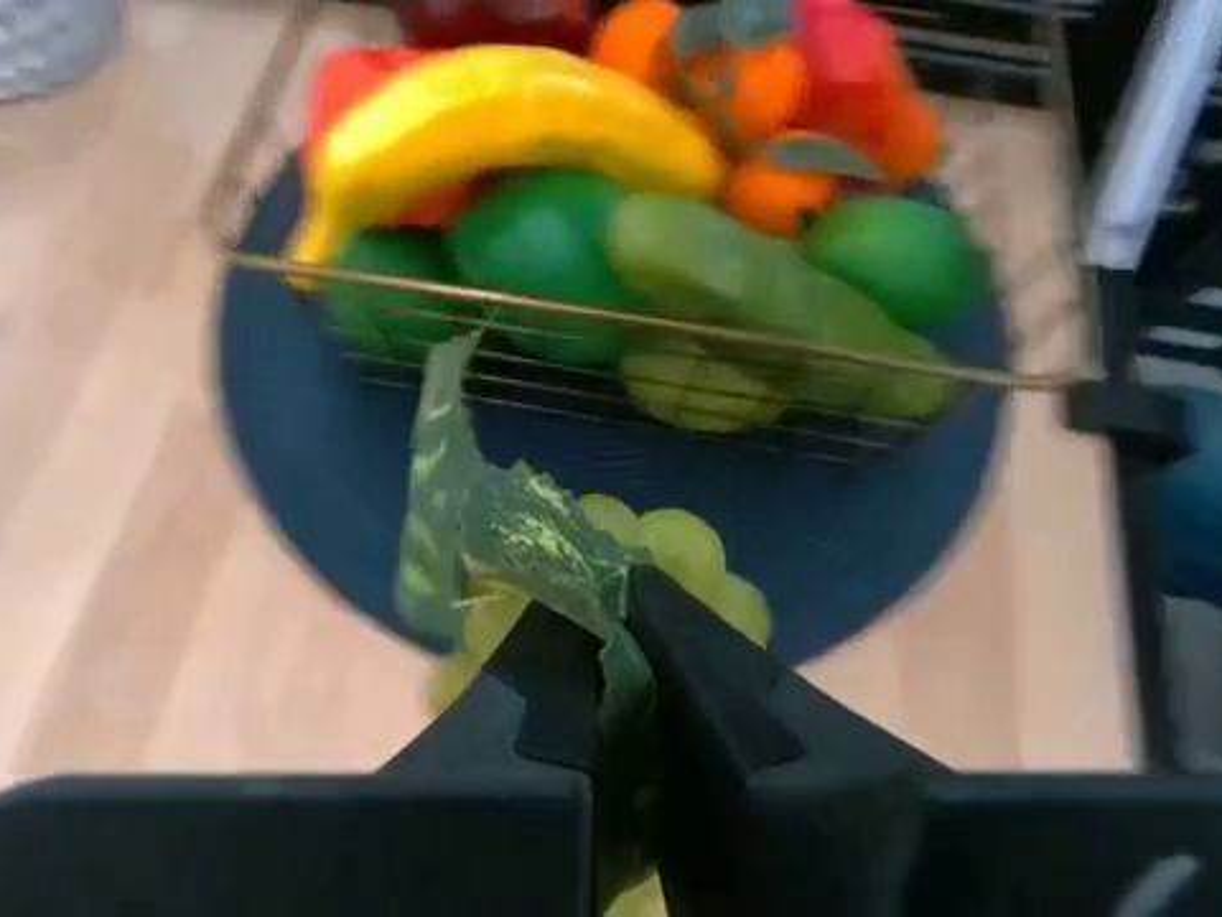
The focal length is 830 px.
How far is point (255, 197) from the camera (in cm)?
42.7
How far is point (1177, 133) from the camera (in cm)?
39.9
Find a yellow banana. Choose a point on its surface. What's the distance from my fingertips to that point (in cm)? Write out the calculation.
Where the fingertips would meet: pixel (604, 610), depth ~ 11.0 cm
Yellow banana: pixel (482, 115), depth ~ 24.8 cm
Forward = object depth - fingertip depth = 24.8 - 11.0 = 13.8 cm
Right of the fingertips ~ -2.4 cm
Down from the fingertips ~ -12.5 cm
Total distance = sqrt(forward**2 + right**2 + down**2) = sqrt(13.8**2 + (-2.4)**2 + (-12.5)**2) = 18.8 cm
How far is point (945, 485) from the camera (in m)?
0.363
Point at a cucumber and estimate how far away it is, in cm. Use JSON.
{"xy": [777, 268], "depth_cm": 25.7}
